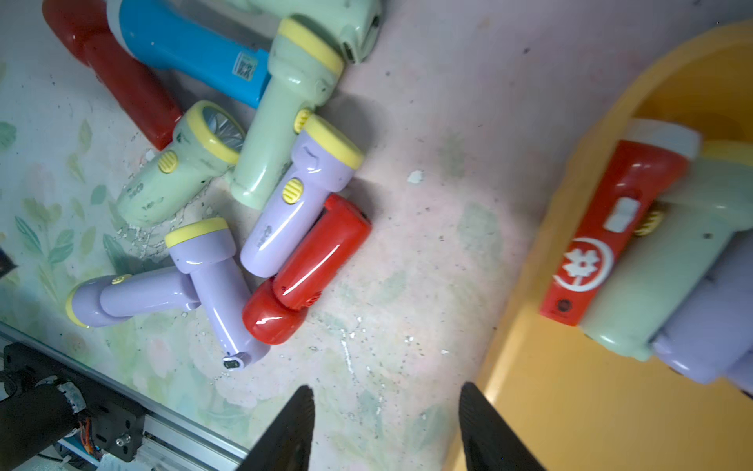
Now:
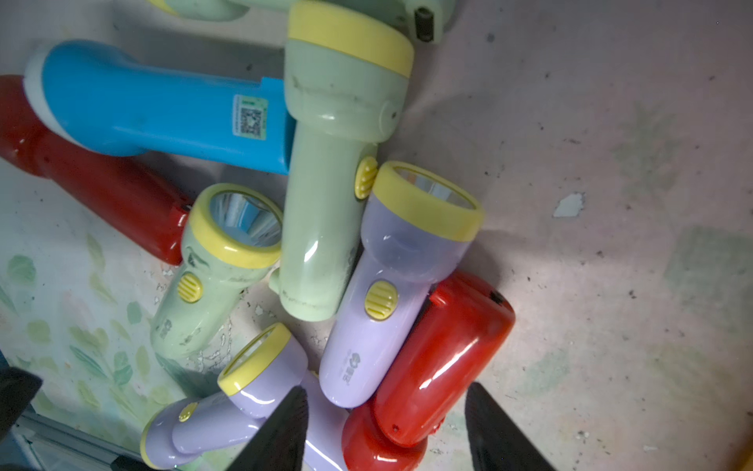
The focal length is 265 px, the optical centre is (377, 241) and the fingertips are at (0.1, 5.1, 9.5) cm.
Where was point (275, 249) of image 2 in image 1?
[236, 152]
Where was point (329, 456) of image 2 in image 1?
[229, 322]
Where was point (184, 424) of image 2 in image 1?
[115, 287]
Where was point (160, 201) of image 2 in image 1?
[164, 104]
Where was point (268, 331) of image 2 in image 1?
[213, 220]
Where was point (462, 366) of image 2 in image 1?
[334, 248]
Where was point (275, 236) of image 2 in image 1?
[237, 147]
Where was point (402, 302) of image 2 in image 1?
[306, 196]
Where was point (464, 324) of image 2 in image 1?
[340, 221]
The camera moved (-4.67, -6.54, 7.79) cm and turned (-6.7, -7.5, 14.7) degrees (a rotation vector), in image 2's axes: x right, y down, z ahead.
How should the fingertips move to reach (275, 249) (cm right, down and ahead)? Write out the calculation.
Same point in image 1: (236, 152)
Lens distortion: small, but non-square pixels can throw off triangulation
Depth ≈ 13.1 cm
Right of the camera = (x - centre x) * depth / focal length = (275 - 377) * 13.1 / 265 = -5.0 cm
Down from the camera = (y - centre y) * depth / focal length = (249 - 241) * 13.1 / 265 = 0.4 cm
Offset = (right, down, depth) - fingertips = (-5.0, 0.4, 13.1) - (0.1, 5.1, 9.5) = (-5.1, -4.7, 3.6) cm
Would closing now pinch that exact spot? no
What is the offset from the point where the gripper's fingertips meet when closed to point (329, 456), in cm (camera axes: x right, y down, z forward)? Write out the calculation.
Same point in image 1: (229, 322)
Lens distortion: small
With the camera's turn undone = (229, 322) rotated by (6.7, 7.5, -14.7) degrees = (294, 313)
Shift in y = 313 - 456 = -143 px
Pixels from centre = 313 - 241 = 72 px
Depth = (focal length * move down - pixels from centre * move ahead) / shift = (265 * (-6.54) - 72 * 7.79) / (-143) = (-1733.1 - 560.88) / (-143) = -2293.98 / (-143) = 16.0 cm
Right of the camera ≈ -3.0 cm
Down from the camera ≈ 12.1 cm
Offset = (right, down, depth) - fingertips = (-3.0, 12.1, 16.0) - (0.1, 5.1, 9.5) = (-3.1, 7.0, 6.5) cm
Would closing now pinch that exact spot? no
